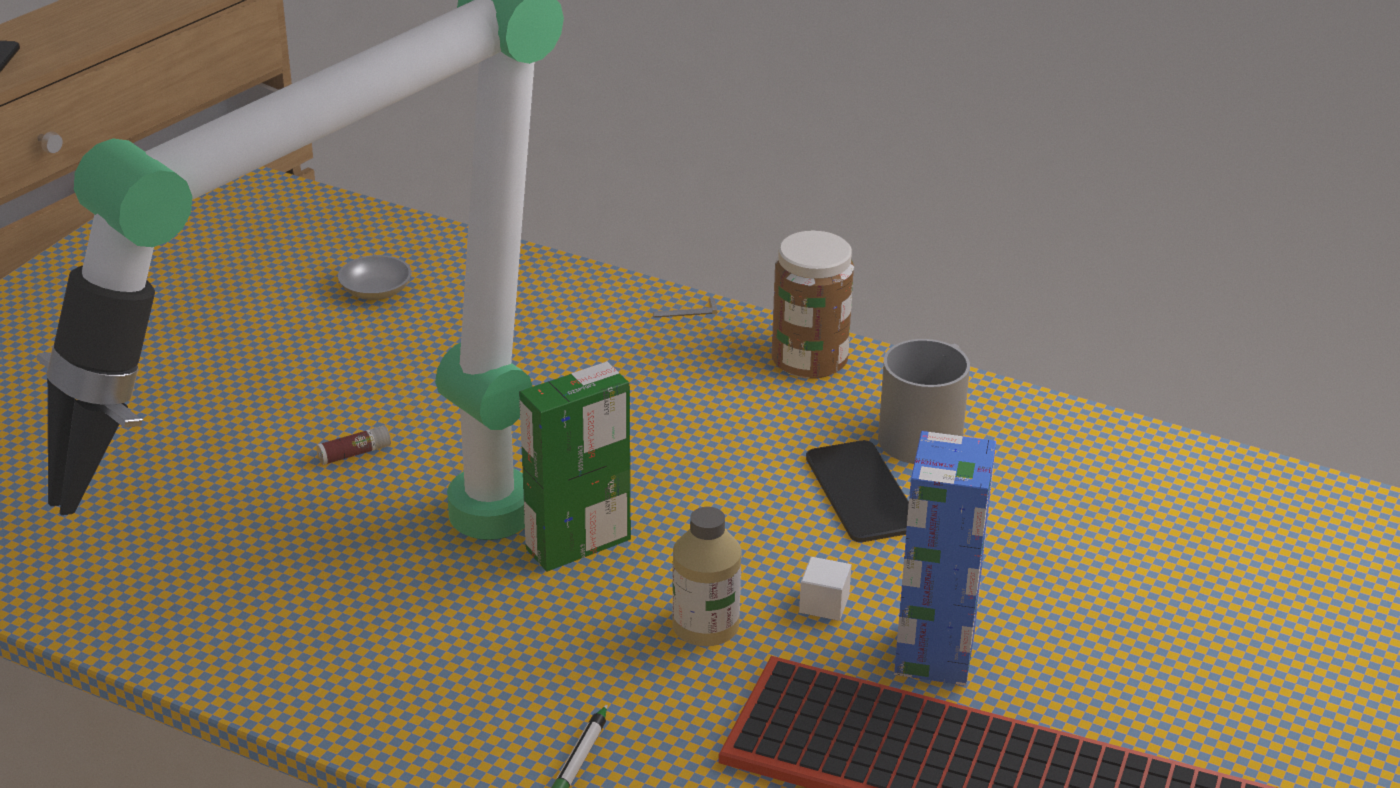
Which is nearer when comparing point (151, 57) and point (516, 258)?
point (516, 258)

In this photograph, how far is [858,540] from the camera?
6.568 ft

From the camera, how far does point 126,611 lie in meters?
1.911

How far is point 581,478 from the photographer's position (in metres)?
1.928

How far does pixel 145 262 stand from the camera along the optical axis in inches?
62.89

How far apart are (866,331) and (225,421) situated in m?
1.540

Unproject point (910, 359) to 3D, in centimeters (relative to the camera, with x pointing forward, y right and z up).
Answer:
(213.1, 20.9, 3.4)

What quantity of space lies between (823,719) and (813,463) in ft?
1.212

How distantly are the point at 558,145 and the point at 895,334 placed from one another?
863 millimetres

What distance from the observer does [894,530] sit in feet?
6.588

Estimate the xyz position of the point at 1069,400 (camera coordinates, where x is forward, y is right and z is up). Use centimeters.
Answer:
(220.2, 37.9, -0.7)

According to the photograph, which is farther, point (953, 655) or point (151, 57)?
point (151, 57)

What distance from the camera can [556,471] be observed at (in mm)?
1906

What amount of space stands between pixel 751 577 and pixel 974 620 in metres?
0.228

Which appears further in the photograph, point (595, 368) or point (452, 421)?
point (452, 421)

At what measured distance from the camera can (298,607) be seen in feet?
6.294

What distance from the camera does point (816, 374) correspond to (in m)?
2.219
